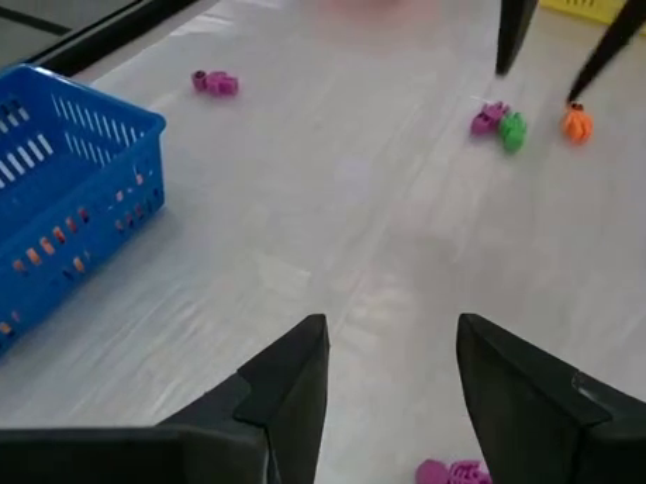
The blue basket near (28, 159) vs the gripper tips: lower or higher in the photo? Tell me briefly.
The blue basket near (28, 159) is higher in the photo.

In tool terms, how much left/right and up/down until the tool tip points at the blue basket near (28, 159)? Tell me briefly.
Go 8 inches left and 1 inch up.

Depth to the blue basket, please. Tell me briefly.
It's 10 inches away.

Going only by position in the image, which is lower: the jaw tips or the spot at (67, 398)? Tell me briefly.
In the image, the spot at (67, 398) appears lower than the jaw tips.

